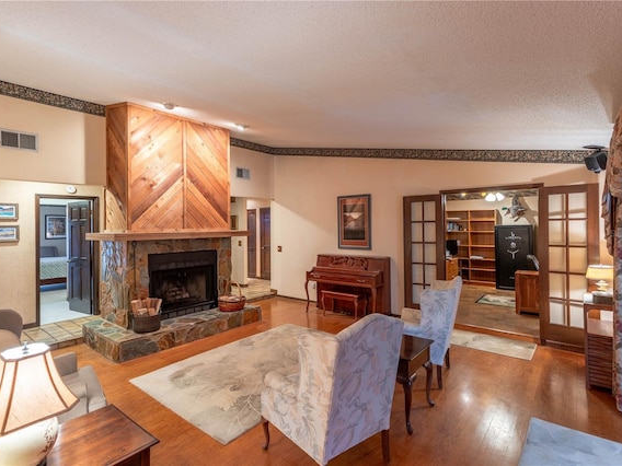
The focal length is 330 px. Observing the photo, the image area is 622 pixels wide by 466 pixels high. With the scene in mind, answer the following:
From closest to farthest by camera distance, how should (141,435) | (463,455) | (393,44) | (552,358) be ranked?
1. (141,435)
2. (393,44)
3. (463,455)
4. (552,358)

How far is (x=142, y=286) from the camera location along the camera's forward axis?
4.37m

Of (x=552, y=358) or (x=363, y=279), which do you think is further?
(x=363, y=279)

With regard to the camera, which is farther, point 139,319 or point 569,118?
point 139,319

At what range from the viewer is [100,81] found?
3342 mm

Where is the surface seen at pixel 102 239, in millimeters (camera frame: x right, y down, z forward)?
(-2648, 76, 4121)

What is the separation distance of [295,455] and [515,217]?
331 inches

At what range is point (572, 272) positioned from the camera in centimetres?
432

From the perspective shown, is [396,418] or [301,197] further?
[301,197]

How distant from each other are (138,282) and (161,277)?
47cm

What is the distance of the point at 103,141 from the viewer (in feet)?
14.3

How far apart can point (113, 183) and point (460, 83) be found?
4.20 meters

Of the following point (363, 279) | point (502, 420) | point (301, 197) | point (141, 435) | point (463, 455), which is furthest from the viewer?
point (301, 197)

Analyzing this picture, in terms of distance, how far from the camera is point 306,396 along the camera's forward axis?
1.96 m

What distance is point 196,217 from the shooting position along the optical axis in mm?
4969

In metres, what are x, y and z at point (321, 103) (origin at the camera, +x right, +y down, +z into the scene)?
(0.10, -1.28, 3.29)

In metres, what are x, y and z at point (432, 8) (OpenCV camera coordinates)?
(0.56, -1.05, 1.58)

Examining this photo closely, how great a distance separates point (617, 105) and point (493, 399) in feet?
8.43

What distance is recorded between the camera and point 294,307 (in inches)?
249

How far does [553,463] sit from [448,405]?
2.62 feet

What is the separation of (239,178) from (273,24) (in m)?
4.56

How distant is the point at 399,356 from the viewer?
91.4 inches

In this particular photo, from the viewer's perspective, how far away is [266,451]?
2318mm
